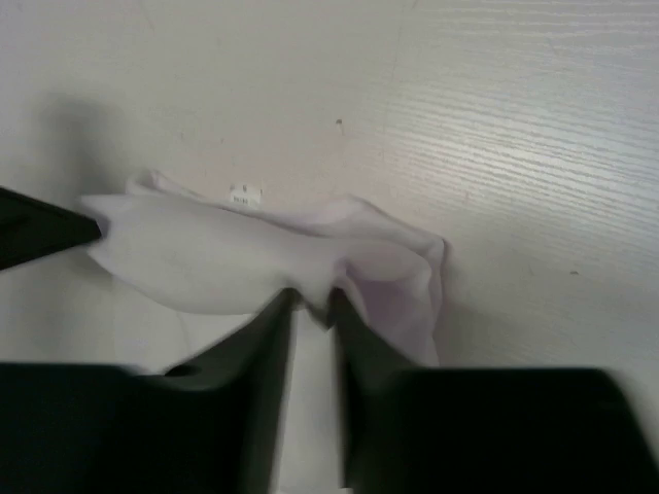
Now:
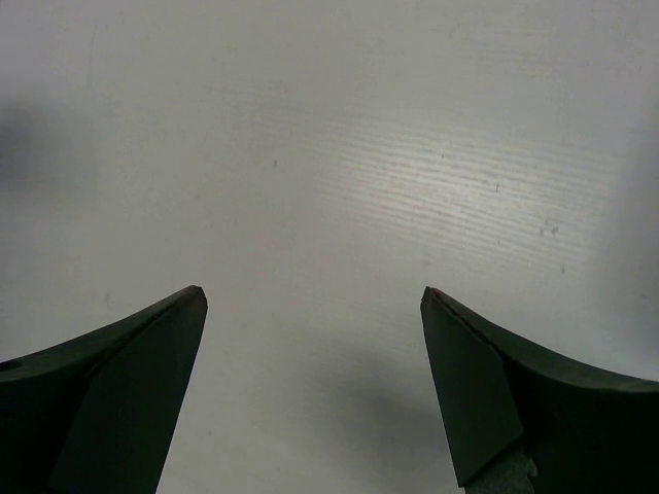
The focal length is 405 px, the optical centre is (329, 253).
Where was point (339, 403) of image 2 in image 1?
out of view
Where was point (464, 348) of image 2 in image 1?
on the gripper
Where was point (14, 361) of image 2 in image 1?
on the gripper
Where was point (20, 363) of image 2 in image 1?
on the gripper
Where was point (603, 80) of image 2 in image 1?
out of view
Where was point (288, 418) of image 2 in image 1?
out of view
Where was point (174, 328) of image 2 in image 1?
on the gripper
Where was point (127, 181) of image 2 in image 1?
hidden
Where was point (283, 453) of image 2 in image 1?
out of view
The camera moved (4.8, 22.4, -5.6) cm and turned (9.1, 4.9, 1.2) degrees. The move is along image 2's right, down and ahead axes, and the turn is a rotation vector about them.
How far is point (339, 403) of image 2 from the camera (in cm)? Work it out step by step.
In image 1: out of view, so can't triangulate
Depth by eye ≈ 26.8 cm
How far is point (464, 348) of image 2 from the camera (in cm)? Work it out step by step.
In image 1: it moves with the camera, so can't triangulate
Depth by eye ≈ 10.5 cm
